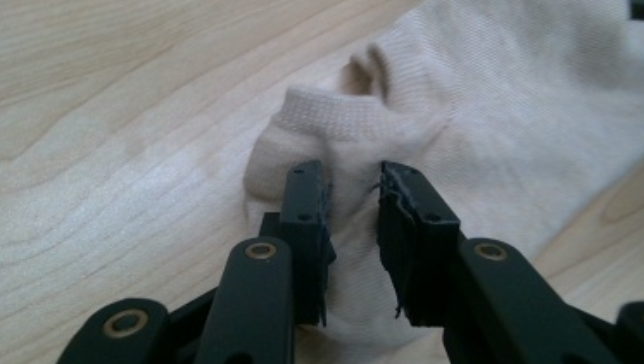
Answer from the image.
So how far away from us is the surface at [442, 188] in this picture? 10.2 cm
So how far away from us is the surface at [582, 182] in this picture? 11.1 cm
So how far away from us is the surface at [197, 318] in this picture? 6.6 cm
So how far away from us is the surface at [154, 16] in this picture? 12.6 cm
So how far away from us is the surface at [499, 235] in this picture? 10.2 cm
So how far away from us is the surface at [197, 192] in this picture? 11.5 cm
